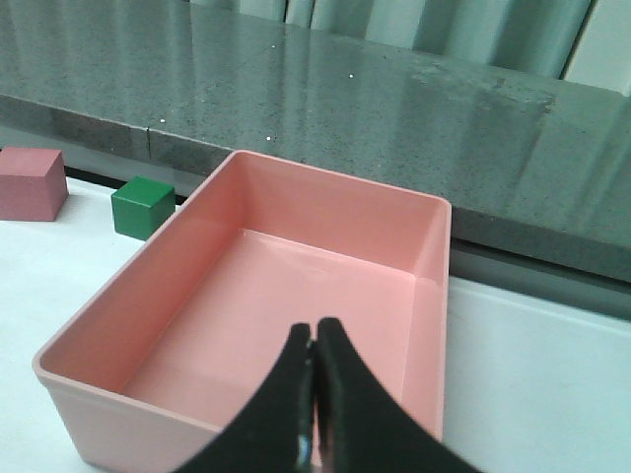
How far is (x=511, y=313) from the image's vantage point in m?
0.53

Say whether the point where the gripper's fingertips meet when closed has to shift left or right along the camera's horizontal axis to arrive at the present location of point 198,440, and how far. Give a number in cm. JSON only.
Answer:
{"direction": "left", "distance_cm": 6.6}

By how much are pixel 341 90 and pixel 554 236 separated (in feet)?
1.32

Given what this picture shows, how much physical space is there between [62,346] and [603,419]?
0.44 metres

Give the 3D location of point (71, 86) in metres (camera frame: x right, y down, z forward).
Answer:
(-0.308, -0.178, 0.627)

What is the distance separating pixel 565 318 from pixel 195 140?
455 millimetres

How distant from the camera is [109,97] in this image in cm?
61.4

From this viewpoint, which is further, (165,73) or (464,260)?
(165,73)

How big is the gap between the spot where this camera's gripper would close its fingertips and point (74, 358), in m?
0.26

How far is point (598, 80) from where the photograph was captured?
1011 mm

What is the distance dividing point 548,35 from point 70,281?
1.00 m

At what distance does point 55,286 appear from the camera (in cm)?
47.3

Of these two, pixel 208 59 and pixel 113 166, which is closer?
pixel 113 166

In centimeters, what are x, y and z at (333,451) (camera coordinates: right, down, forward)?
(0.3, 3.4, 7.4)

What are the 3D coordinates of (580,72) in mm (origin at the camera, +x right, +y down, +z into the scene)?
(555, -317, 1015)

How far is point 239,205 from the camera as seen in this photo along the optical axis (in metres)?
0.55

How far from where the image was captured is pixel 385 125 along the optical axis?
2.221 feet

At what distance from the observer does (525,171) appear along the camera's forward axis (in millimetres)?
612

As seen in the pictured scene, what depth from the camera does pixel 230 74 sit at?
75.4cm

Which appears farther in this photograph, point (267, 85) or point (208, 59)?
point (208, 59)

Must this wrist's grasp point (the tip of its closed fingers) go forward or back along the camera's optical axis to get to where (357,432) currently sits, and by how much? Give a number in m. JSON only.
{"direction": "back", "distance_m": 0.047}

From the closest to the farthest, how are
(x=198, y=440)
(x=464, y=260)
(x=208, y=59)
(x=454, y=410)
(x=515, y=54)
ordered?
(x=198, y=440)
(x=454, y=410)
(x=464, y=260)
(x=208, y=59)
(x=515, y=54)

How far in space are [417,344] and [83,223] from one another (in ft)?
1.29

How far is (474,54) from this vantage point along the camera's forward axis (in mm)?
1061

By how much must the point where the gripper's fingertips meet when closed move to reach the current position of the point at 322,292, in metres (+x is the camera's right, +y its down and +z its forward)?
(0.008, 0.038, 0.391)

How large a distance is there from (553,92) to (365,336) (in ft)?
2.39

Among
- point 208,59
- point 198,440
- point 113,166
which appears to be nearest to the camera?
point 198,440
